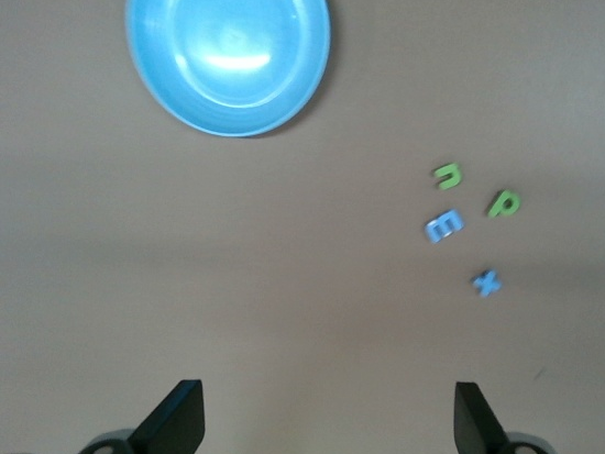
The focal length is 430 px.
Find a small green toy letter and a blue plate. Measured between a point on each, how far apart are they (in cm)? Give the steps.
Small green toy letter: pixel (507, 203), depth ≈ 46.7 cm
Blue plate: pixel (231, 50), depth ≈ 43.6 cm
Gap across the image ≈ 33.3 cm
Depth gap = 46.7 - 43.6 = 3.1 cm
Straight-line distance = √(gap across the image² + depth gap²) = √(33.3² + 3.1²) = 33.4 cm
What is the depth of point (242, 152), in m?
0.468
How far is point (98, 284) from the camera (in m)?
0.522
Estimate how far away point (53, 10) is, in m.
0.439
